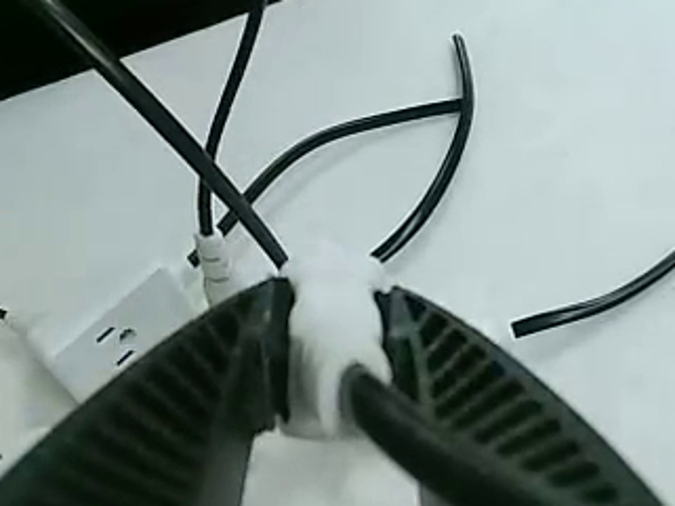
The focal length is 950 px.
<question>Next: depth of the spot at pixel column 32, row 141 minus depth of the small white plug near column 318, row 389. (Unit: centimeters) No need to be exact. Use a full sentence.</question>
<answer>The depth gap between the small white plug near column 318, row 389 and the farther spot at pixel column 32, row 141 is 32 centimetres.</answer>
<question>What's the length of the vector from the small white plug near column 318, row 389 to the loose socket block near column 114, row 334? (Unit: centimeters) No need to be exact. Use a full sentence.</question>
<answer>A straight line from the small white plug near column 318, row 389 to the loose socket block near column 114, row 334 would be 20 centimetres long.</answer>
<question>What's the range from the camera to the loose socket block near column 114, row 334? (Unit: centimeters) No need to be exact. Use a full sentence.</question>
<answer>Along the camera's viewing axis, the loose socket block near column 114, row 334 is 30 centimetres out.</answer>
